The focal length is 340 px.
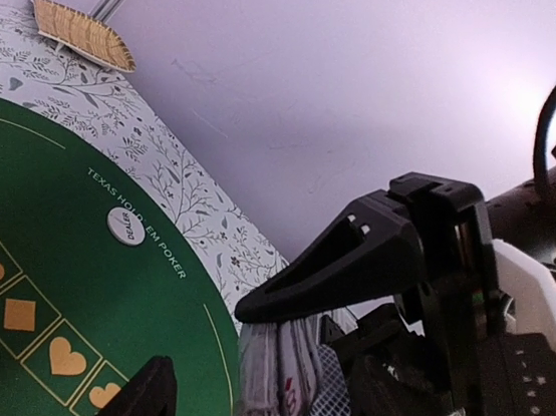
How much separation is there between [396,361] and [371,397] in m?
0.063

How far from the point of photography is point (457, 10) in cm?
50.2

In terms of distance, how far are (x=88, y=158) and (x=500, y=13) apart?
734 mm

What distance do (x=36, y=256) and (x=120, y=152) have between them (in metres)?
0.222

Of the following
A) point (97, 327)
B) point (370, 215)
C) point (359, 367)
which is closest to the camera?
point (359, 367)

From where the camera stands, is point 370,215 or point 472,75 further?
point 472,75

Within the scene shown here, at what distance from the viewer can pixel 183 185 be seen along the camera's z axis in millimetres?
499

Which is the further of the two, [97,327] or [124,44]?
[124,44]

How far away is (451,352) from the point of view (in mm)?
111

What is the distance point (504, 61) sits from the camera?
20.38 inches

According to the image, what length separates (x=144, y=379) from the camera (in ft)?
0.247

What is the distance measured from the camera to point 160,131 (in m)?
0.548

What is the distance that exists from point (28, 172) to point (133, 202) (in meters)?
0.134

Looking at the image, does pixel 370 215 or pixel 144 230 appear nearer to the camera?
pixel 370 215

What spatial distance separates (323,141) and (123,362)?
0.501 m

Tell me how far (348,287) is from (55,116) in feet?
1.290

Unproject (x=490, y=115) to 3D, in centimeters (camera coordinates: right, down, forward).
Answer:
(41.0, -17.4, 55.7)

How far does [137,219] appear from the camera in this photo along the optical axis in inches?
14.16

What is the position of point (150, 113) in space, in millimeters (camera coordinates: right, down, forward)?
(-224, -166, 557)

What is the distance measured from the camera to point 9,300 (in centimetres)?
18.3

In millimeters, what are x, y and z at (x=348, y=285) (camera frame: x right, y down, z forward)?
(24, 27, 114)

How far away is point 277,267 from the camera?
1.935ft

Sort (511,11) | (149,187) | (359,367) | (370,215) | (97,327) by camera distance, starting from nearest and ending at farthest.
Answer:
(359,367), (370,215), (97,327), (149,187), (511,11)
